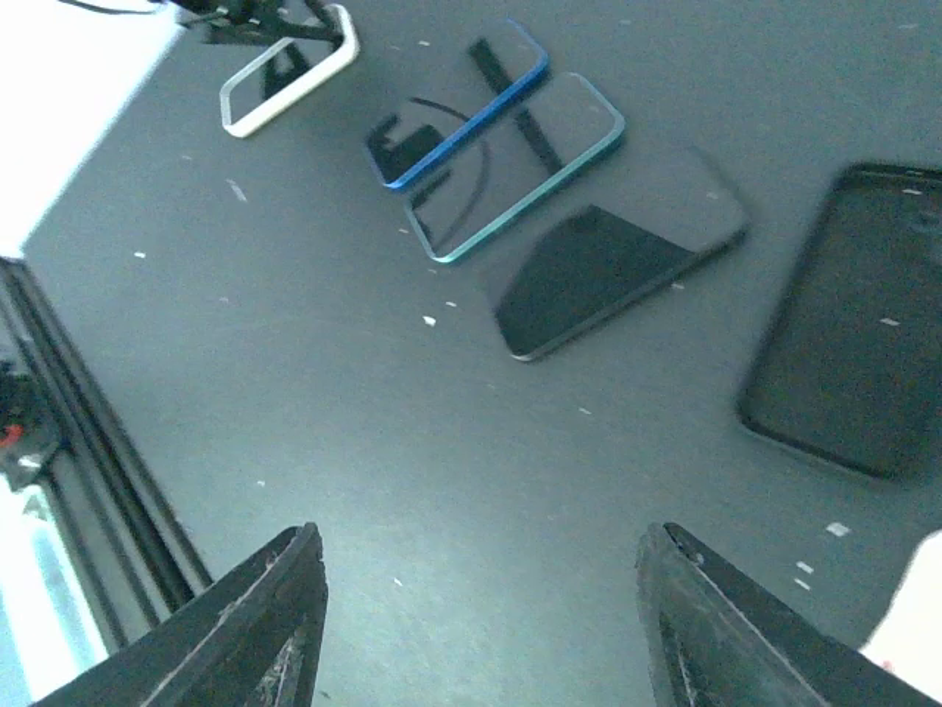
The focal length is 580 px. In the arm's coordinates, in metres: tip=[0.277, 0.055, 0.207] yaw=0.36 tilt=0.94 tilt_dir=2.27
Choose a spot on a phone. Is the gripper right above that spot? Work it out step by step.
Phone: at (502, 65)
Going straight down, the gripper lands at: (664, 586)
Error right in the picture ≈ -0.066 m
Error up in the picture ≈ 0.355 m
Picture right, in the arm's axes = (cos(yaw), sin(yaw)) = (cos(0.36), sin(0.36)) = (0.936, 0.352)
Picture up, in the arm's axes = (-sin(yaw), cos(yaw)) = (-0.352, 0.936)
Move = error right * picture right + error up * picture up = -0.066 * (0.936, 0.352) + 0.355 * (-0.352, 0.936) = (-0.187, 0.309) m
Target = tip + move = (0.277, 0.055) + (-0.187, 0.309) = (0.090, 0.364) m
Length of the move = sqrt((-0.187)^2 + 0.309^2) = 0.361 m
Lined up (within 0.02 m)? 0.361 >= 0.02, so no
